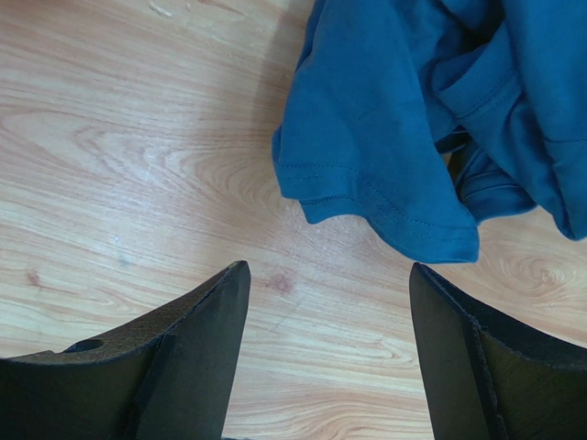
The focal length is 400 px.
Prompt: What's the depth to the surface at x=565, y=215 (millimetres)? Just the number.
Response: 171

Prompt: How far away does the surface at x=508, y=261 sit from the point where this was shot (millimetres)? Just the number.
Response: 270

Prompt: Depth of the surface at x=12, y=286 from the viewer (millimetres)? Just the number.
Response: 221

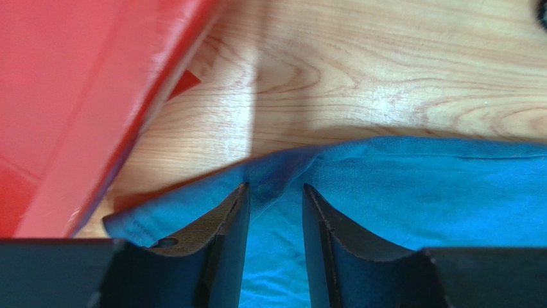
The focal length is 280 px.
Prompt: What's the depth to the surface at x=71, y=209 (millimetres)? Just the number.
Response: 77

Prompt: How far away does the surface at x=52, y=104 sit from the point where this was shot (millimetres)? Just the number.
Response: 148

Prompt: Depth of the surface at x=420, y=185 from the viewer (millimetres)? Just the number.
Response: 146

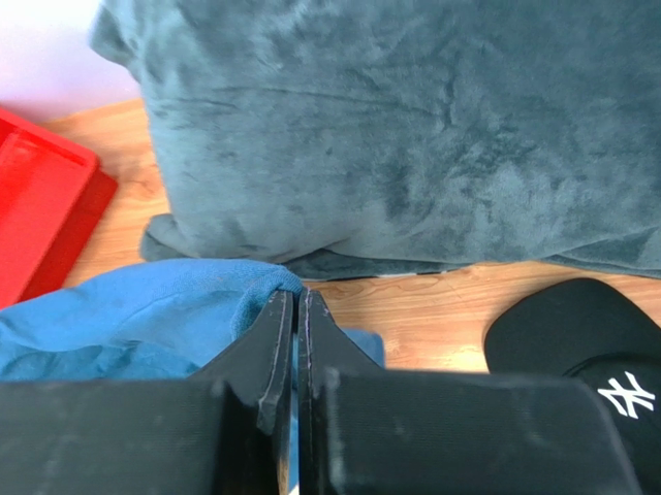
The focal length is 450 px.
Prompt: What's the depth to the surface at x=353, y=258 (millimetres)? Just the number.
Response: 522

Prompt: How far away does the surface at x=274, y=71 sit from the point where this was shot (millimetres)? Just the number.
Response: 401

Prompt: Depth of the surface at x=376, y=415 from the viewer (millimetres)? Just the number.
Response: 33

